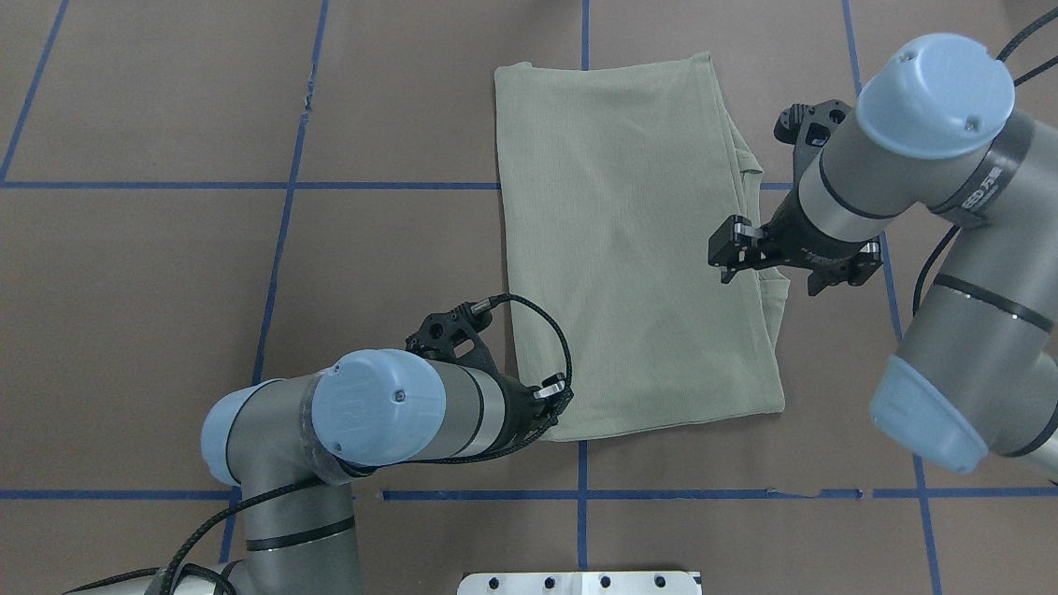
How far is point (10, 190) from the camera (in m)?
0.89
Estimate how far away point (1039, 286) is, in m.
0.39
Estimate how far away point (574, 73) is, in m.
0.94
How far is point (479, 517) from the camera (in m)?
0.75
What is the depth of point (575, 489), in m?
0.76
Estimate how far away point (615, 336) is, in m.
0.82
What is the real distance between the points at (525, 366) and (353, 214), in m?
0.32
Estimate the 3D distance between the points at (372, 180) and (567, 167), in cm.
26.9
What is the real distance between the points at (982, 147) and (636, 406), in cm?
49.7
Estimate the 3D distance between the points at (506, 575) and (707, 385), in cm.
31.2
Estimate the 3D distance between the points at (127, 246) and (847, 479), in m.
0.96
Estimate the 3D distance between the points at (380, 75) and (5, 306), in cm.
55.8
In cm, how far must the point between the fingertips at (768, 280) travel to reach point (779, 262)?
8.9
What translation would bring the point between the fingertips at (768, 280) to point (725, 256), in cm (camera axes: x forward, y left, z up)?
-6.9, 5.8, 2.4
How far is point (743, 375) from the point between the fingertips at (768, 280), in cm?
16.3
